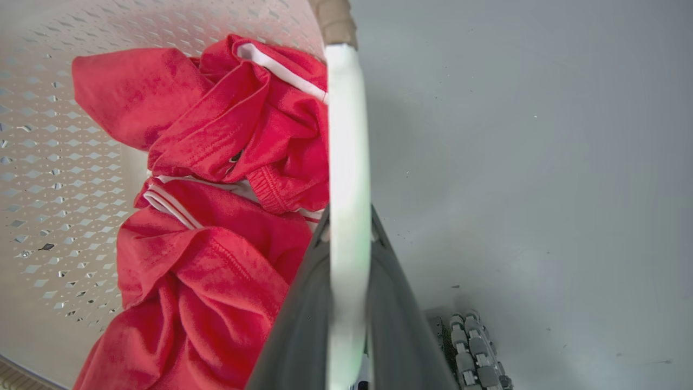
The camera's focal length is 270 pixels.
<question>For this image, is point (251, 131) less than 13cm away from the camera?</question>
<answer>No</answer>
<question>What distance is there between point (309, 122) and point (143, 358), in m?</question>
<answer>0.183m</answer>
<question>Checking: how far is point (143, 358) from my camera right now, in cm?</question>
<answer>14.9cm</answer>
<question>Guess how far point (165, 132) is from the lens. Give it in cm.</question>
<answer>17.7cm</answer>
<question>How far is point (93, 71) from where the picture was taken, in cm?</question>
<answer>16.1cm</answer>
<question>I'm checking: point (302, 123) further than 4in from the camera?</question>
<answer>Yes</answer>
